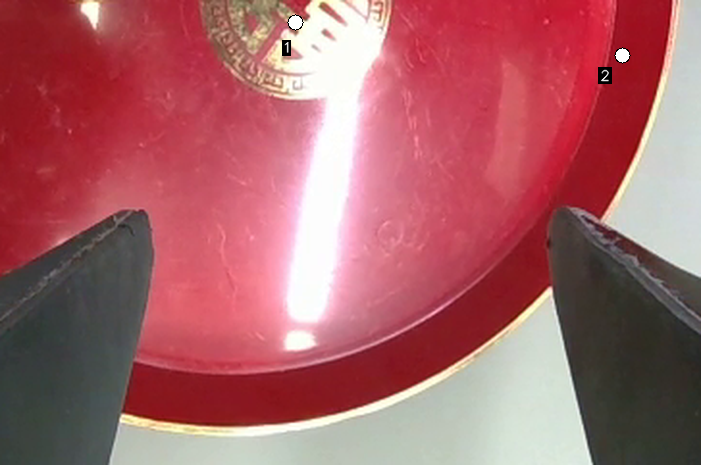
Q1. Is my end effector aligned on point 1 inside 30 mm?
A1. No

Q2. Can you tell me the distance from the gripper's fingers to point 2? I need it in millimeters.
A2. Approx. 206 mm

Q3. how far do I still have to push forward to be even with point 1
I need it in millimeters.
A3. Approx. 117 mm

